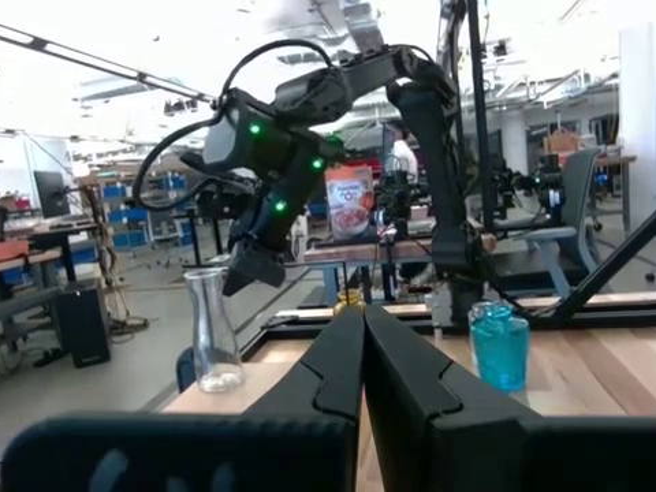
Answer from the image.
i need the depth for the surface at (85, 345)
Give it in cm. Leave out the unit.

320.9

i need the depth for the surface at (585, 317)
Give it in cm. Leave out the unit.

70.8

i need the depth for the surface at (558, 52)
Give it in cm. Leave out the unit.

466.9

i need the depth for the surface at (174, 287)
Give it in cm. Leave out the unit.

526.8

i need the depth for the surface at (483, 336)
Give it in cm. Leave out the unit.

54.9

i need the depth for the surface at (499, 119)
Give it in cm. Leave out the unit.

471.6

